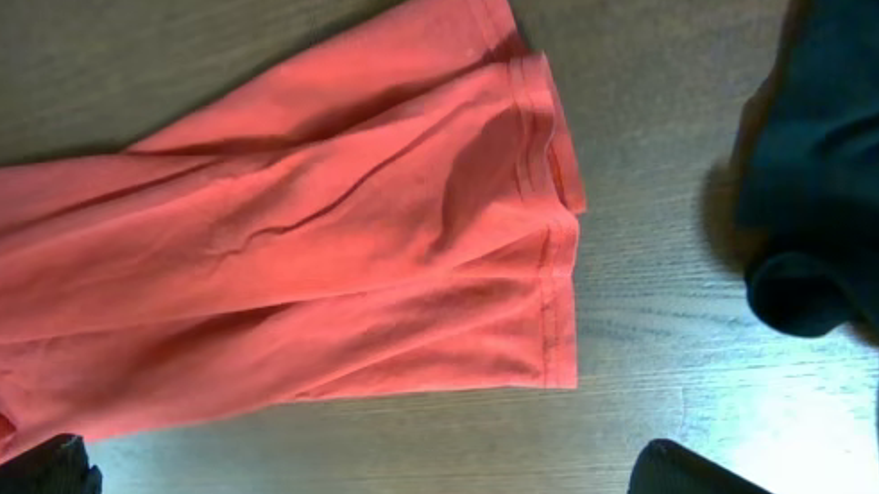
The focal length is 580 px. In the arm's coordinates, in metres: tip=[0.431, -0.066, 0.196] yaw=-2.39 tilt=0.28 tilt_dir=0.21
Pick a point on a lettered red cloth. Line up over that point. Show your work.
Lettered red cloth: at (308, 253)
Going straight down, the gripper lands at: (458, 229)
Offset right in the picture ≈ -0.071 m
Offset up in the picture ≈ -0.017 m
Picture right, in the arm's axes = (cos(yaw), sin(yaw)) = (cos(-2.39), sin(-2.39)) = (-0.731, -0.683)
Picture up, in the arm's axes = (-sin(yaw), cos(yaw)) = (0.683, -0.731)
Move = offset right * picture right + offset up * picture up = -0.071 * (-0.731, -0.683) + (-0.017) * (0.683, -0.731) = (0.040, 0.061) m
Goal = tip + move = (0.431, -0.066) + (0.040, 0.061) = (0.471, -0.005) m
Distance to move = sqrt(0.040^2 + 0.061^2) = 0.073 m
Lined up already (within 0.02 m)? 0.073 >= 0.02, so no
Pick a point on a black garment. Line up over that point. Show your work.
Black garment: at (842, 178)
Going straight down, the gripper lands at: (458, 229)
Offset right in the picture ≈ 0.148 m
Offset up in the picture ≈ 0.026 m
Picture right, in the arm's axes = (cos(yaw), sin(yaw)) = (cos(-2.39), sin(-2.39)) = (-0.731, -0.683)
Picture up, in the arm's axes = (-sin(yaw), cos(yaw)) = (0.683, -0.731)
Move = offset right * picture right + offset up * picture up = 0.148 * (-0.731, -0.683) + 0.026 * (0.683, -0.731) = (-0.090, -0.120) m
Goal = tip + move = (0.431, -0.066) + (-0.090, -0.120) = (0.341, -0.186) m
Distance to move = sqrt((-0.090)^2 + (-0.120)^2) = 0.150 m
Lined up already (within 0.02 m)? 0.150 >= 0.02, so no
